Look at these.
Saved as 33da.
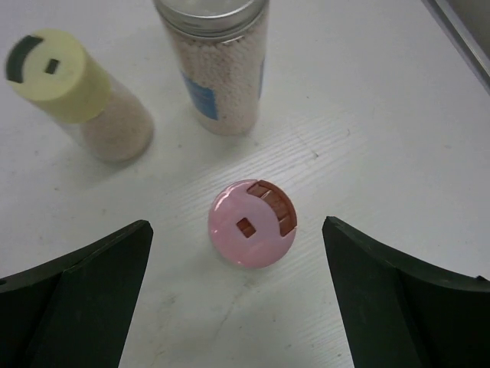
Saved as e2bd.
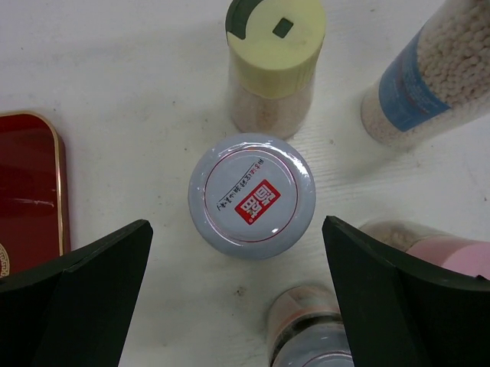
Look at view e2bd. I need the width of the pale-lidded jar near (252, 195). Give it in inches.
2.4 in

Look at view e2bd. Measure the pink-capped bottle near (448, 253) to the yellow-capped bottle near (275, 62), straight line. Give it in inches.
4.4 in

